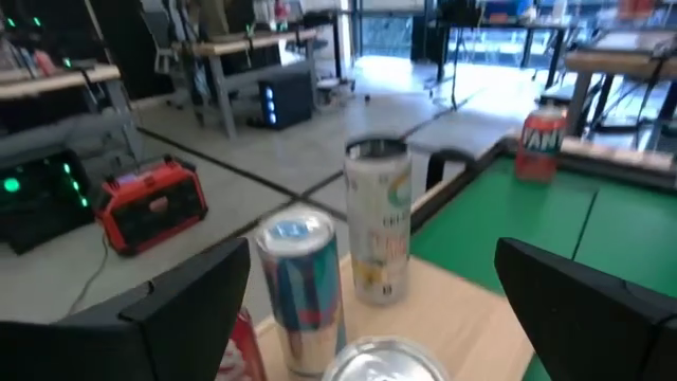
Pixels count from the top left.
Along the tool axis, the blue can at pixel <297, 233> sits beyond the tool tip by 95 mm.
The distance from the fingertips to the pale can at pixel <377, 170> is 161 mm.
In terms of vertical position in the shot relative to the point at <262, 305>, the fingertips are further up.
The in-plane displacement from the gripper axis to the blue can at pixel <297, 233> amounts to 38 mm to the left and 40 mm down.
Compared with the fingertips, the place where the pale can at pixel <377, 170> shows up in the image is higher.
